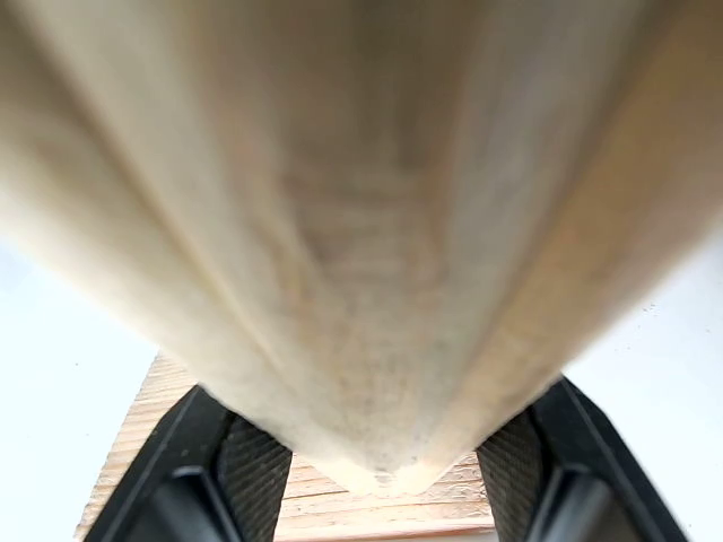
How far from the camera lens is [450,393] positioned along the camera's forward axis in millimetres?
61

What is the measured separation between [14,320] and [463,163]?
50.1 cm

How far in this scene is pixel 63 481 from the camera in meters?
0.224

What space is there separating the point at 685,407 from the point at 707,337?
0.165ft

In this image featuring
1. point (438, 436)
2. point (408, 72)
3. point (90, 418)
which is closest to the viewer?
point (408, 72)

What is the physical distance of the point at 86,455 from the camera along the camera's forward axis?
9.18 inches

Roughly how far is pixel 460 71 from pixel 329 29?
0.013 meters

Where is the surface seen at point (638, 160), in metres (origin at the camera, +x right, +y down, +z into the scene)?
(0.034, -0.017, 0.043)

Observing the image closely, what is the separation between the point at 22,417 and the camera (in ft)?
0.876

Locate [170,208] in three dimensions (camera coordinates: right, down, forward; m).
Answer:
(-0.025, -0.011, 0.043)

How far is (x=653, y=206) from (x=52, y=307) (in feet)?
1.586

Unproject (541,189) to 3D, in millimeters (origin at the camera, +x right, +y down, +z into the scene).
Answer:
(20, -12, 40)

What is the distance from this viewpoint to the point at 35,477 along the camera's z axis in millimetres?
230

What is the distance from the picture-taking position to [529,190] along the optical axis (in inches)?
1.57

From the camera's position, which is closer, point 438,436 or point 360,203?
point 360,203

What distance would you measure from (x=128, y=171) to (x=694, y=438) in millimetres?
242

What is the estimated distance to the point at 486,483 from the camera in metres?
0.075

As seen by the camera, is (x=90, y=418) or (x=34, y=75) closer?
(x=34, y=75)

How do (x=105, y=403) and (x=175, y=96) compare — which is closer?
(x=175, y=96)

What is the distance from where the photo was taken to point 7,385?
0.963 feet

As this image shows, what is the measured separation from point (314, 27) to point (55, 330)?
1.405 ft

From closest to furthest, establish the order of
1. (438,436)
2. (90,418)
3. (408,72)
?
(408,72)
(438,436)
(90,418)

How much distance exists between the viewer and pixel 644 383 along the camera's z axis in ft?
0.620
